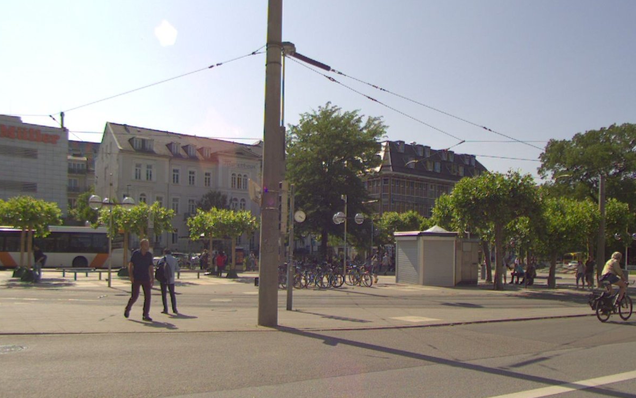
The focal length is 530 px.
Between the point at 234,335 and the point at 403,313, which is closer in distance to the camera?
the point at 234,335

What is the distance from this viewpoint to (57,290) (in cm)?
1916

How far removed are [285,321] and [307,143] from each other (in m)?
36.6

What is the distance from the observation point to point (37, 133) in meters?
60.0

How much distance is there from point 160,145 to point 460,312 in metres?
63.5

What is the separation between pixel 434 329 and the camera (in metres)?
11.4

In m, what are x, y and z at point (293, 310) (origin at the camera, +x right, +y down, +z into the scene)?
(-0.67, 2.93, 14.14)

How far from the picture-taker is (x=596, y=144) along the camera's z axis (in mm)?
76681

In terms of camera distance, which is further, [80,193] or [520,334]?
[80,193]

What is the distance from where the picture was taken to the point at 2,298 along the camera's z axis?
1639cm

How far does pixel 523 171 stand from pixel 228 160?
183 ft

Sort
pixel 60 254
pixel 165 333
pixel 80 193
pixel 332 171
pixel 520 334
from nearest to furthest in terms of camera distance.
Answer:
pixel 165 333 → pixel 520 334 → pixel 60 254 → pixel 332 171 → pixel 80 193

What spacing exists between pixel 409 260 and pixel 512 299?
879 cm

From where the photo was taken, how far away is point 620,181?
71432mm

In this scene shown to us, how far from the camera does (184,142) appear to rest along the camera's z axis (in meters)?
74.2

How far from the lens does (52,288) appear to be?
64.9 feet

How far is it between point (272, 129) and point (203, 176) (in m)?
65.0

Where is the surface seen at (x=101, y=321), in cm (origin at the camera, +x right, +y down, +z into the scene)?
(-461, 249, 1088)

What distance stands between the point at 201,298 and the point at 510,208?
17391 mm

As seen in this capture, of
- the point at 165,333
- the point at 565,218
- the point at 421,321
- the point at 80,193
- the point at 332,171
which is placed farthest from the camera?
the point at 80,193

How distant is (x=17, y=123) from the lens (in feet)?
193

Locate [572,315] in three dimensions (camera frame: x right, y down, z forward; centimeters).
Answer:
(720, 318, 1500)
